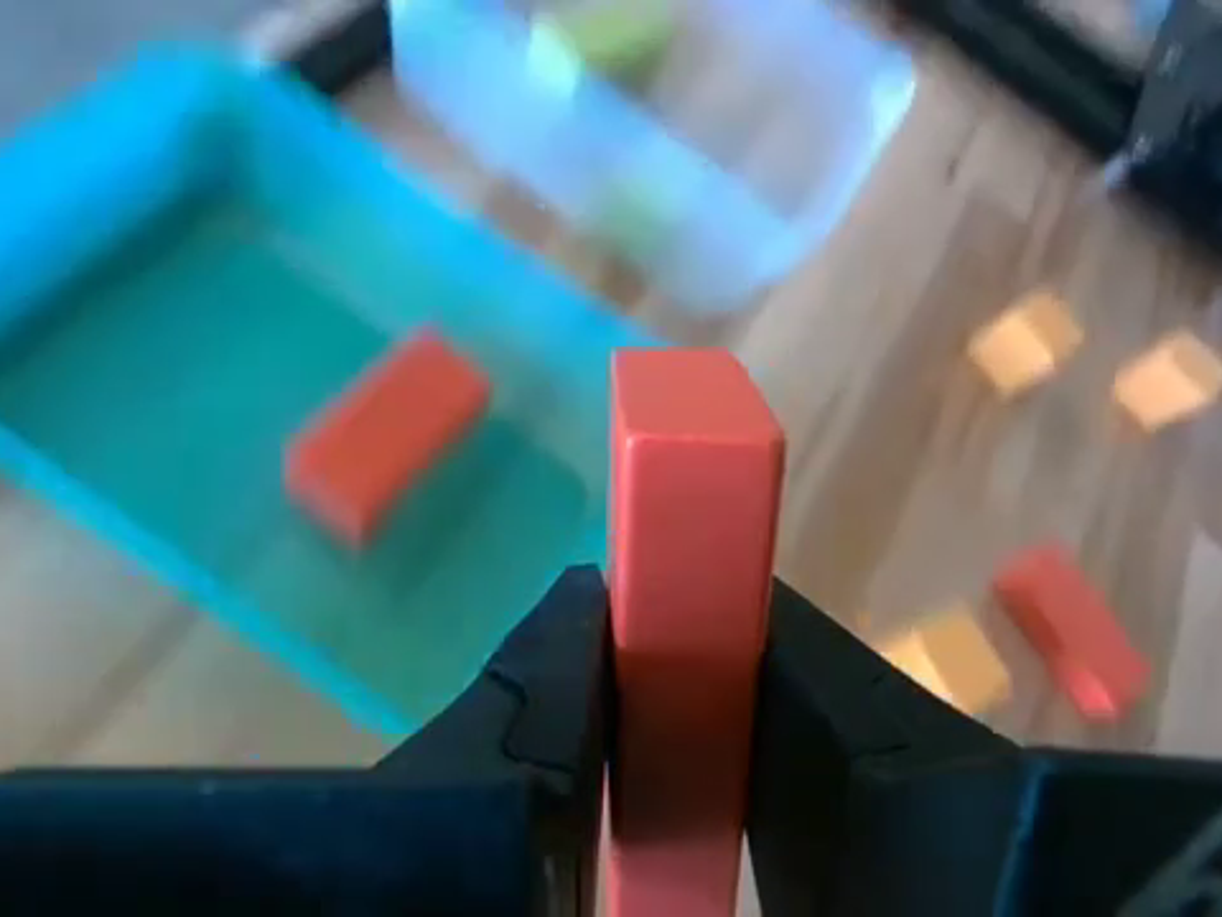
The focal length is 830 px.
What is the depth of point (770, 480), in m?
0.074
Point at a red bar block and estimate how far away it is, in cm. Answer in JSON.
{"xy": [691, 510], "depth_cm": 7.5}
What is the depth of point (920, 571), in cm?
31.9
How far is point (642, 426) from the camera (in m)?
0.076
